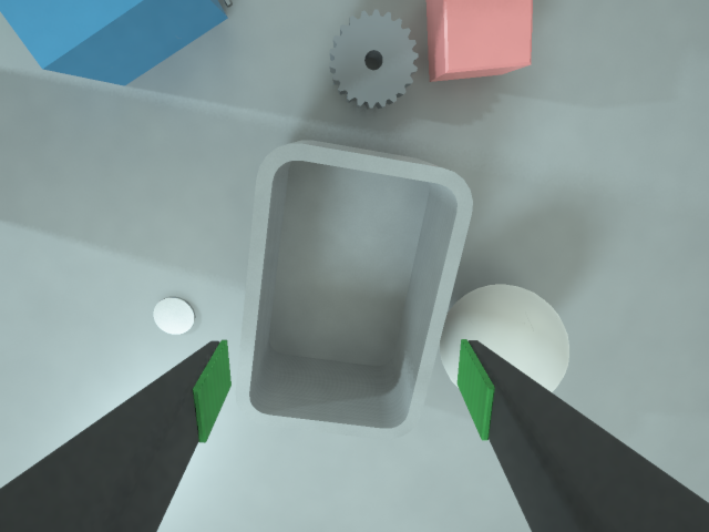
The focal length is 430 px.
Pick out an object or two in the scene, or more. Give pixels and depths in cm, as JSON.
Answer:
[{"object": "gear", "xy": [379, 48], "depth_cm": 19.7}, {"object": "coin", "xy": [174, 315], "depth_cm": 25.5}, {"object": "ball", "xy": [509, 331], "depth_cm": 20.3}, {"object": "block", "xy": [478, 38], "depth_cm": 18.2}]

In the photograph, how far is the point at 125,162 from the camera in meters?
0.230

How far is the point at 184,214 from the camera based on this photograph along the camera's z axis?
0.784ft

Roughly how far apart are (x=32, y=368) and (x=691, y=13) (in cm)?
42.1

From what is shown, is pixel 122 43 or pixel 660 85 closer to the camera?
pixel 122 43

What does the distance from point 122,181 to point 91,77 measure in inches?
2.35

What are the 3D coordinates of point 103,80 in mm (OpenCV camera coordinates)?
(-116, -86, 197)

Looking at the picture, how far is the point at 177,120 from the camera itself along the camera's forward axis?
224mm

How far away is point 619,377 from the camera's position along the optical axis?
0.281 m

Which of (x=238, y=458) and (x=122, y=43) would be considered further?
(x=238, y=458)

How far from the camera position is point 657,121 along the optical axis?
232 millimetres

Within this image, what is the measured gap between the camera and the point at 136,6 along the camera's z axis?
0.503ft

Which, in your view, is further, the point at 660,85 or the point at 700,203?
the point at 700,203

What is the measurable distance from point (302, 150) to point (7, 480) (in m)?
0.313

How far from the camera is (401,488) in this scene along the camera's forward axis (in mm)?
303

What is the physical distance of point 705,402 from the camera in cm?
28.9

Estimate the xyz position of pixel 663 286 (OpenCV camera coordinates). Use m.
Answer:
(0.190, 0.013, 0.262)

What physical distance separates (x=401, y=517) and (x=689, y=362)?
0.223 metres
